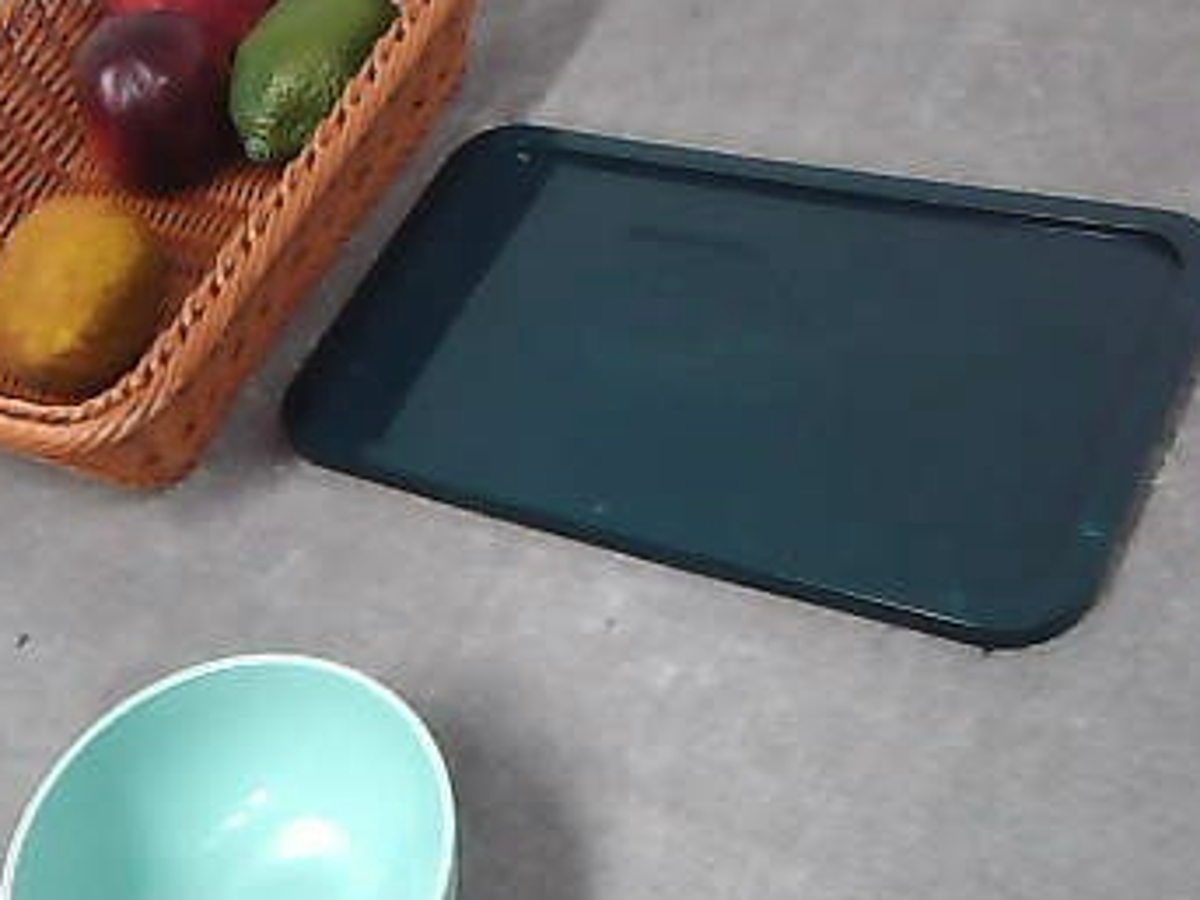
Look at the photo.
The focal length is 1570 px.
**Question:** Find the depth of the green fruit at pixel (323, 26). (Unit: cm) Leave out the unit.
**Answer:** 56.3

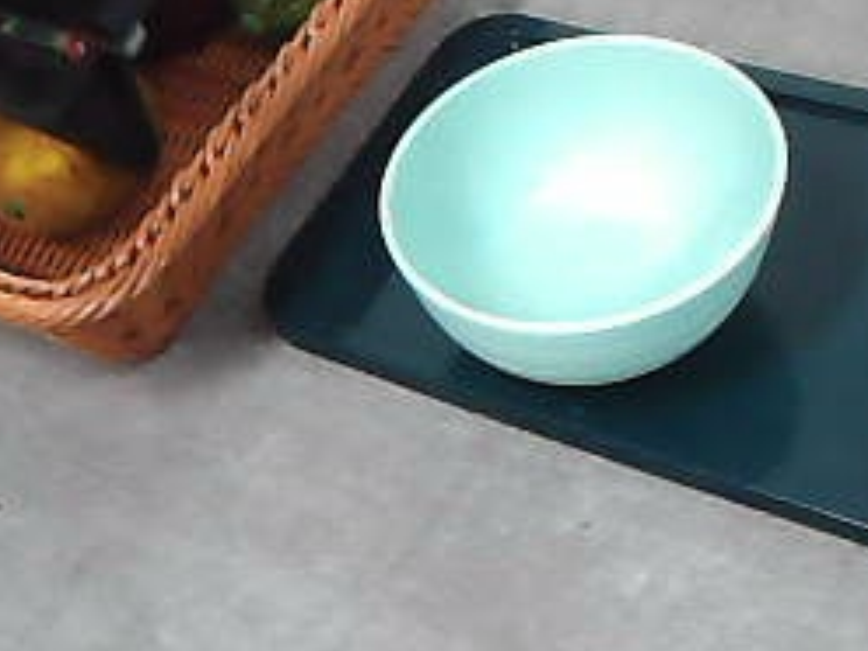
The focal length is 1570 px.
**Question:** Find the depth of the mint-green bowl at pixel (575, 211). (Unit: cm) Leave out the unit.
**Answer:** 51.4

